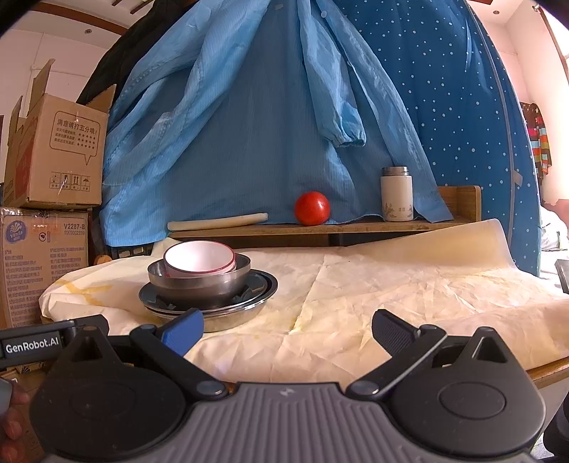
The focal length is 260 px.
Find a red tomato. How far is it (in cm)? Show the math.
Position in the image: (313, 206)
Endpoints: (294, 208), (329, 208)
Span in pixels = 329 - 294 = 35 px
Real span: about 6.9 cm
Depth = focal length * real span / span in pixels = 260 * 6.9 / 35 = 51.3 cm
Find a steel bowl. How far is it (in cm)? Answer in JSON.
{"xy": [210, 291], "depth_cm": 26.2}
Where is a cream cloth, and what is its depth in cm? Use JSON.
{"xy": [457, 279], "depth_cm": 32.5}
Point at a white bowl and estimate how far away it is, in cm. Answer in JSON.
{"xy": [190, 258], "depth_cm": 29.8}
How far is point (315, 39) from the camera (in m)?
0.42
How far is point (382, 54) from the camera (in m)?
0.45
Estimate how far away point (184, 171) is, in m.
0.57
